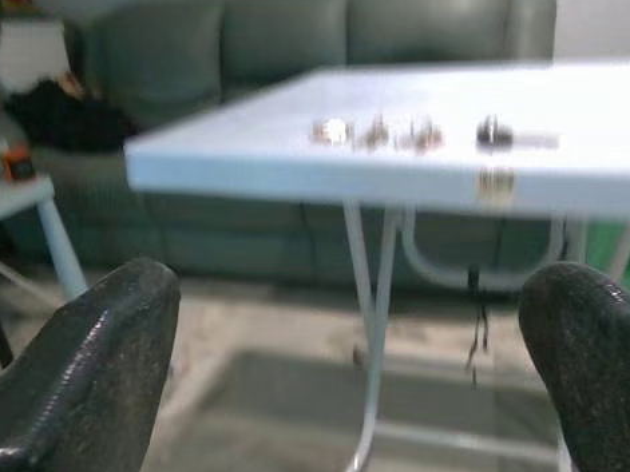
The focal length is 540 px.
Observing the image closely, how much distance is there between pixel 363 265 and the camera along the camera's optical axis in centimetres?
90.5

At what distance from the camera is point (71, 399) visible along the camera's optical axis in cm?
6.0

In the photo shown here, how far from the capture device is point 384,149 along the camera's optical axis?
1.747 ft

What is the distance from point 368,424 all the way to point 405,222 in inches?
14.50

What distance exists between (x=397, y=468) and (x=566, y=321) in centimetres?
105.8

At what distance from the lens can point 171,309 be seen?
0.09 m

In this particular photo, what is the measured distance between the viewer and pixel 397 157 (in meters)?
0.50

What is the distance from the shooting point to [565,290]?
88 mm

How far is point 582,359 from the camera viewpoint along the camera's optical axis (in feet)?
0.27

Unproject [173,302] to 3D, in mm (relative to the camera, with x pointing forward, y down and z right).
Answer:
(96, 12, -25)

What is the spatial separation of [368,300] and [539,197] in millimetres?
537

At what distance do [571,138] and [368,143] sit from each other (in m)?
0.20

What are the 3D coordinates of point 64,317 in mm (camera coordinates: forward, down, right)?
(74, 11, -34)

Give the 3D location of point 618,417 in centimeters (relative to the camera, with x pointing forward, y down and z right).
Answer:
(7.2, 2.5, 4.1)

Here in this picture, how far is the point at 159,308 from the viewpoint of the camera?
87 mm

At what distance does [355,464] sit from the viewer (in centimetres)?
96.1
